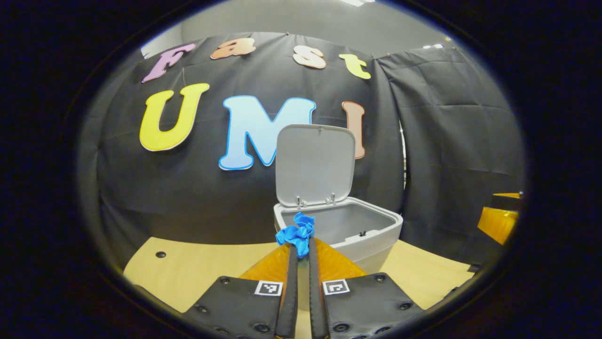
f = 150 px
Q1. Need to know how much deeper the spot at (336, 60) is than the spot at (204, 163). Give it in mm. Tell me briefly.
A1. Something like 235 mm.

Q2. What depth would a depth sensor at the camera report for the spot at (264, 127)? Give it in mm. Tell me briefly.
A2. The spot at (264, 127) sits about 553 mm away.

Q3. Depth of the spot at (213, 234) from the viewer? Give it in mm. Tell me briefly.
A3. Close to 492 mm.

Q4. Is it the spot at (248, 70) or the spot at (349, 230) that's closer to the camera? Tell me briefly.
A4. The spot at (349, 230) is nearer the lens.

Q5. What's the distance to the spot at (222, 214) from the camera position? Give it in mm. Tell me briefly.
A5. It's roughly 507 mm from the lens.

